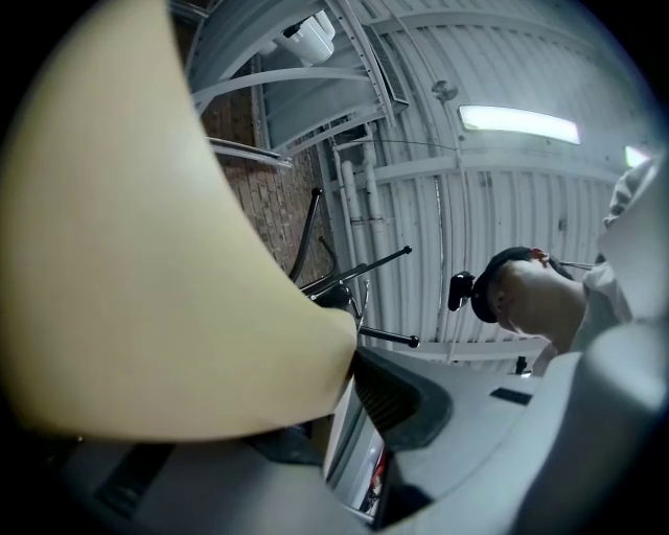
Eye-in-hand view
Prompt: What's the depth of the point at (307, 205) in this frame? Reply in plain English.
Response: The point at (307, 205) has a depth from the camera of 1.08 meters.

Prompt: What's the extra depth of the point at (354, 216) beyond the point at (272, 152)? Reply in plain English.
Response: Along the viewing axis, the point at (354, 216) lies beyond the point at (272, 152) by 0.55 meters.

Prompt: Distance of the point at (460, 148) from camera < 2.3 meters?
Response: Yes.

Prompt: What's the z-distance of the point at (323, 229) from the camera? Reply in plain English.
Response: The point at (323, 229) sits 1.27 meters from the camera.

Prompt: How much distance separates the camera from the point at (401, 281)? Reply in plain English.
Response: The point at (401, 281) is at a depth of 1.60 meters.

